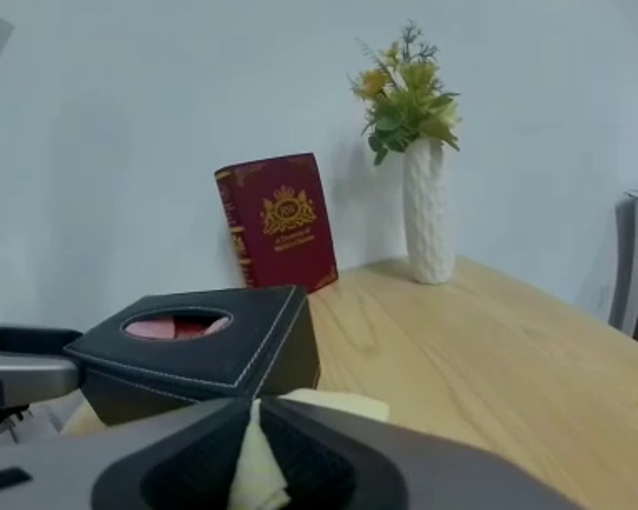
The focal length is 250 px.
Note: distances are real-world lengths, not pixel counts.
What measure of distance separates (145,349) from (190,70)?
497mm

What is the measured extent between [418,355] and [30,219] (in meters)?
0.768

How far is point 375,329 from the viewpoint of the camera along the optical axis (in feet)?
0.966

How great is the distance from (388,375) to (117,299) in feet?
1.728

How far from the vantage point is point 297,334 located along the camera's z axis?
155 millimetres

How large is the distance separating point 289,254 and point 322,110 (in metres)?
0.275

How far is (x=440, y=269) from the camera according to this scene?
0.364 metres

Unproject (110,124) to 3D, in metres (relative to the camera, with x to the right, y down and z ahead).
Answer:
(-0.389, -0.273, 0.357)

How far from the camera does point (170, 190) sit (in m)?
0.408

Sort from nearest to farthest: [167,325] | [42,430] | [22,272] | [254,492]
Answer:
1. [254,492]
2. [167,325]
3. [42,430]
4. [22,272]

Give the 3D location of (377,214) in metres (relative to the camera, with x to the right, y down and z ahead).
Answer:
(0.113, -0.078, 0.494)

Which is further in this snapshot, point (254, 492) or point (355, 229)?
point (355, 229)

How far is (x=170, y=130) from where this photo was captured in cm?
38.9

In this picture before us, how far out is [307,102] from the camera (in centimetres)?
43.2

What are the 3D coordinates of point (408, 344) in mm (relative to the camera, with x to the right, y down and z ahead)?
(97, 91, 257)

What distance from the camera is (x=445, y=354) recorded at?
9.16 inches

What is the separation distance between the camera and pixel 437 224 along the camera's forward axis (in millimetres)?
343

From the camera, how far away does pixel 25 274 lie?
344 millimetres

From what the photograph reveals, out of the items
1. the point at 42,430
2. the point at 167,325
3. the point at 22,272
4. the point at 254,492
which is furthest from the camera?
the point at 22,272

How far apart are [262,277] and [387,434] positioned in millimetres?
303

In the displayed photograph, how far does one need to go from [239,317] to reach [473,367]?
21.0 centimetres

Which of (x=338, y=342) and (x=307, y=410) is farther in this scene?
(x=338, y=342)

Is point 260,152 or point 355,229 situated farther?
point 355,229
